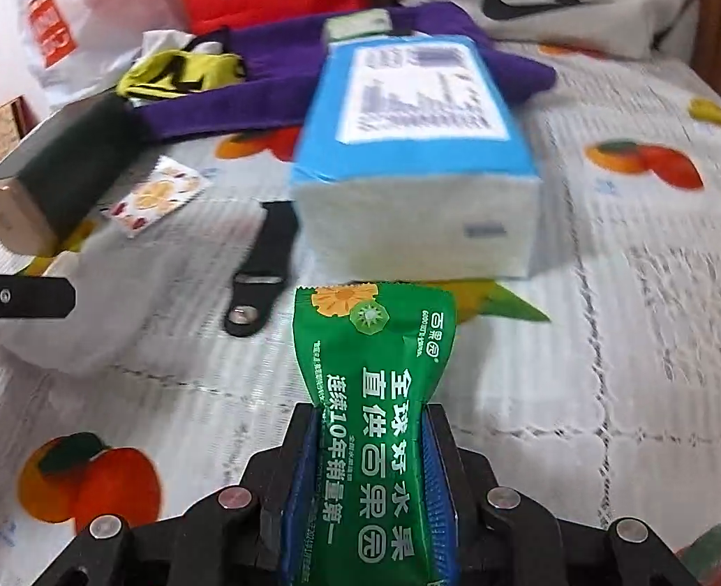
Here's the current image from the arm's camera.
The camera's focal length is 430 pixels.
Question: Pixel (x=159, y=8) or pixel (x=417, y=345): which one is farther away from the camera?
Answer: Pixel (x=159, y=8)

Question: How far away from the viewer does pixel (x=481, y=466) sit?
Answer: 9.2 centimeters

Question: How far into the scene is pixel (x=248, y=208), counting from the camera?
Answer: 23.3 centimeters

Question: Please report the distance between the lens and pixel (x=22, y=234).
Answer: 22.9 centimeters

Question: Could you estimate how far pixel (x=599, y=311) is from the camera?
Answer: 15.6 centimeters

